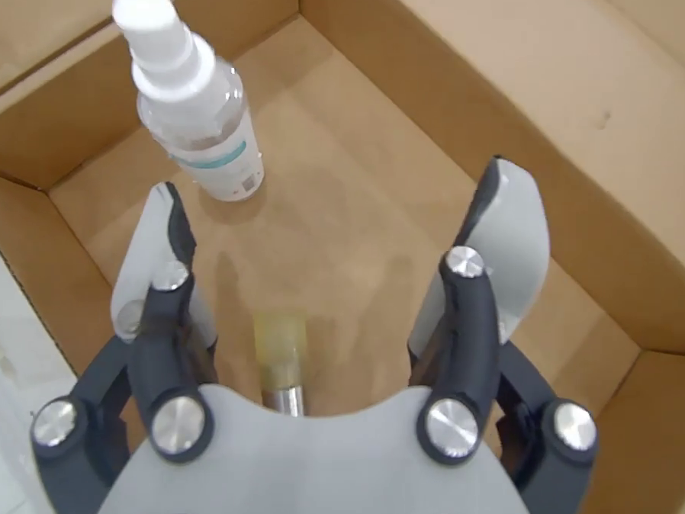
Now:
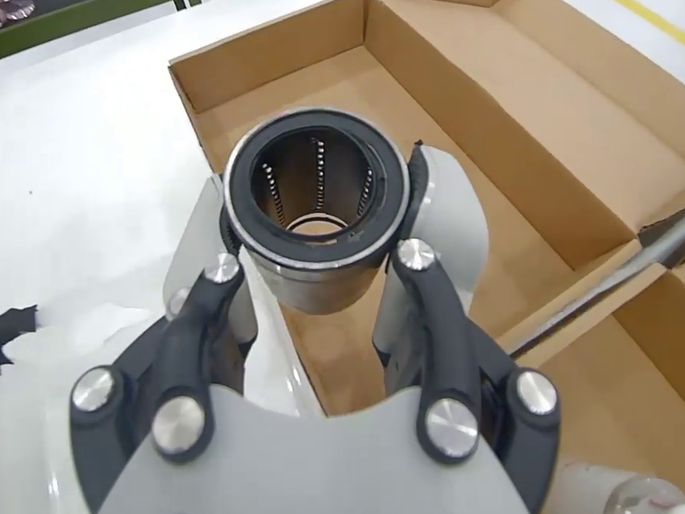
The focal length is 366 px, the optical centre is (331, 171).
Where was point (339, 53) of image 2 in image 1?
out of view
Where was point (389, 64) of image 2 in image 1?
out of view
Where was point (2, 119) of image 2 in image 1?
out of view
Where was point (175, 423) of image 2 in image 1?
on the gripper
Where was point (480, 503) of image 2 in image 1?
on the gripper
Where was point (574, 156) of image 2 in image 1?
out of view
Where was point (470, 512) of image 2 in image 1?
on the gripper
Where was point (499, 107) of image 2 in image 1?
out of view
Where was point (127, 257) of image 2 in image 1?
out of view
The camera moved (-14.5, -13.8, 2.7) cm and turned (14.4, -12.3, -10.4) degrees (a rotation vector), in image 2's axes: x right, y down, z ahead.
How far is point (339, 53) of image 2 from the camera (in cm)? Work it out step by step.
Same point in image 1: out of view, so can't triangulate
Estimated depth ≈ 40.8 cm
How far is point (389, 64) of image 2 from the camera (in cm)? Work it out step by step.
Same point in image 1: out of view, so can't triangulate
Estimated depth ≈ 38.2 cm
